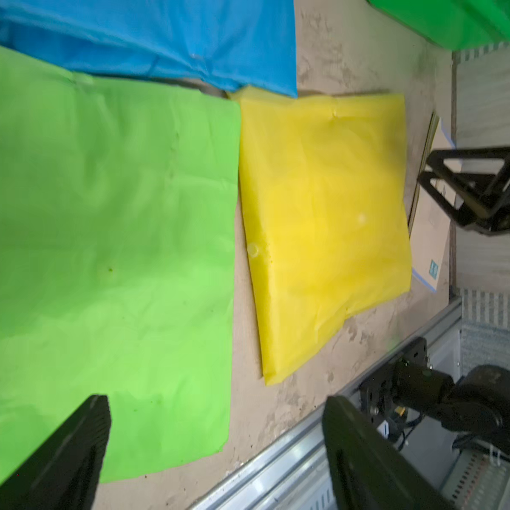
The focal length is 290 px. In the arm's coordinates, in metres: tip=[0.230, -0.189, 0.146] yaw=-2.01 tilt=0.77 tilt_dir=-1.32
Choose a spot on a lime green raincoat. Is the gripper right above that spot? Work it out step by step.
Lime green raincoat: pixel (23, 220)
Going straight down, the gripper lands at: (127, 335)
Offset right in the image ≈ -0.053 m
Offset up in the image ≈ 0.065 m
Image right, in the arm's axes = (cos(yaw), sin(yaw)) = (cos(-2.01), sin(-2.01)) = (-0.425, -0.905)
Image up, in the arm's axes = (-sin(yaw), cos(yaw)) = (0.905, -0.425)
Move = offset right × image right + offset up × image up = -0.053 × (-0.425, -0.905) + 0.065 × (0.905, -0.425) = (0.081, 0.020) m
Target = tip + move = (0.230, -0.189) + (0.081, 0.020) = (0.311, -0.169) m
Length of the move = √(0.081² + 0.020²) = 0.083 m
Lined up (within 0.02 m)? 0.083 ≥ 0.02, so no
